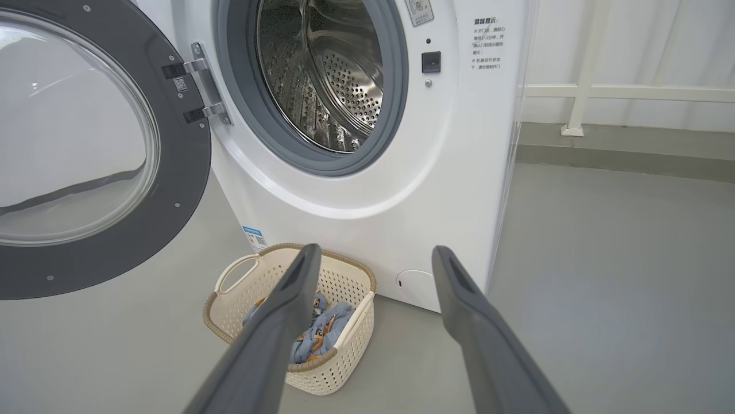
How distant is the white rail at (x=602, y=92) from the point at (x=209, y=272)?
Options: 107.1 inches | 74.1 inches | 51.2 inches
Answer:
51.2 inches
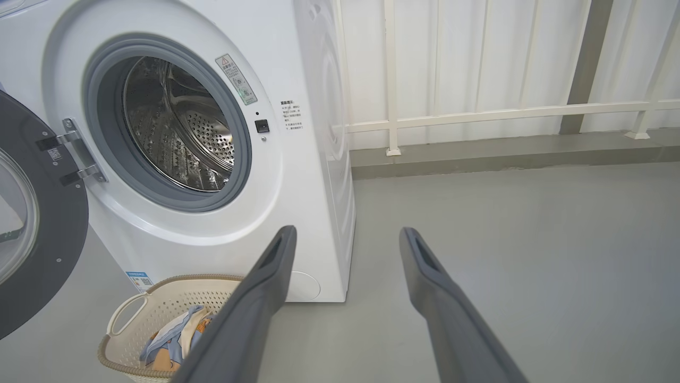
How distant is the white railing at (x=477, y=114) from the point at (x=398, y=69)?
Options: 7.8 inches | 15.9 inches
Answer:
15.9 inches
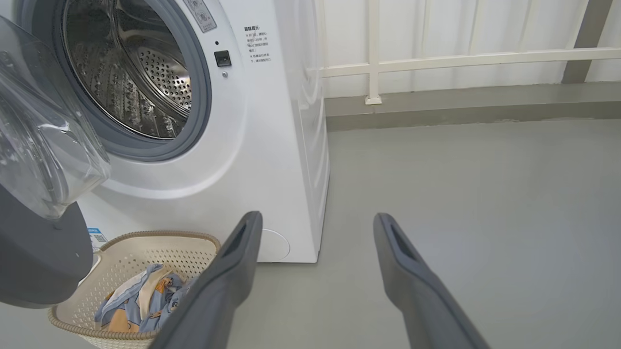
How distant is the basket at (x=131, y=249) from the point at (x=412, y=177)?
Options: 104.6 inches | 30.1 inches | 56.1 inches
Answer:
30.1 inches
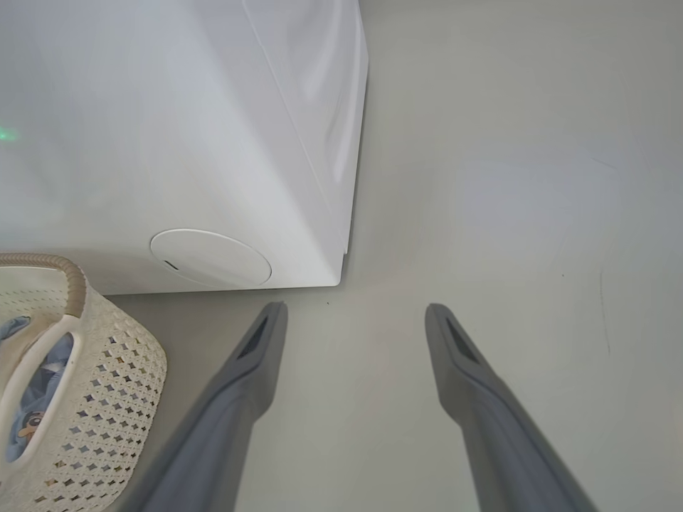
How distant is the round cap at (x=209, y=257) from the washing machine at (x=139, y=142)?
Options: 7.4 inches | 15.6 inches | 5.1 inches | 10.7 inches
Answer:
5.1 inches
